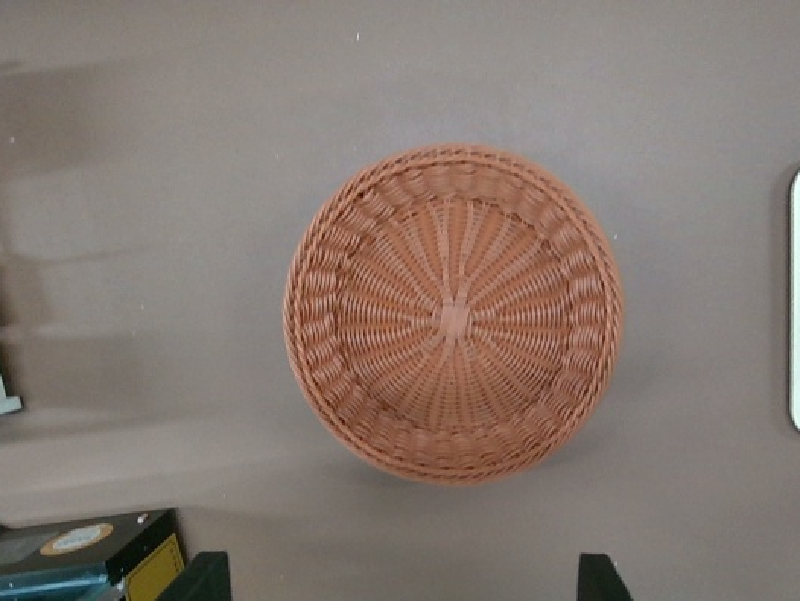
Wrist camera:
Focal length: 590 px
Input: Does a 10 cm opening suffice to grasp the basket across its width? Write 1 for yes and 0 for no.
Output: 0
